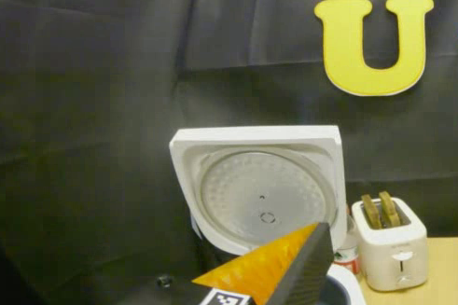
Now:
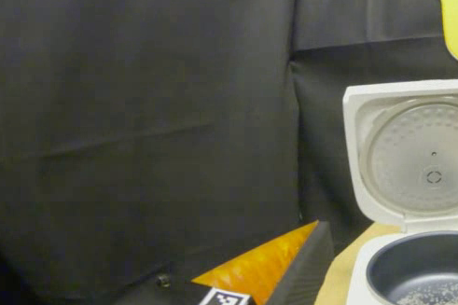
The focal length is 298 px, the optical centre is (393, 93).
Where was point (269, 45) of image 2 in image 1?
[158, 65]
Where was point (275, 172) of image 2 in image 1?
[165, 192]
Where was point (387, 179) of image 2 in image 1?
[226, 217]
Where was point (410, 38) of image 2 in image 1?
[291, 63]
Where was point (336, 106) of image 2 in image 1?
hidden
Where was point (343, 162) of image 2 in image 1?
hidden
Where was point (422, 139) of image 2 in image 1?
[247, 183]
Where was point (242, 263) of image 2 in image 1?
on the gripper
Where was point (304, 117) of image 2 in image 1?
hidden
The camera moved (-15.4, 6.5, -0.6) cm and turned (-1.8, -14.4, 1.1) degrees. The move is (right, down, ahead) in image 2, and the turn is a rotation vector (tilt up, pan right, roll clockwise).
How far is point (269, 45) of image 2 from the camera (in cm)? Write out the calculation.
Same point in image 1: (158, 65)
Lens distortion: too large to triangulate
Depth: about 94.7 cm
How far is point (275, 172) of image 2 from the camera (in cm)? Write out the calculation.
Same point in image 1: (165, 192)
Lens distortion: too large to triangulate
Depth: about 91.2 cm
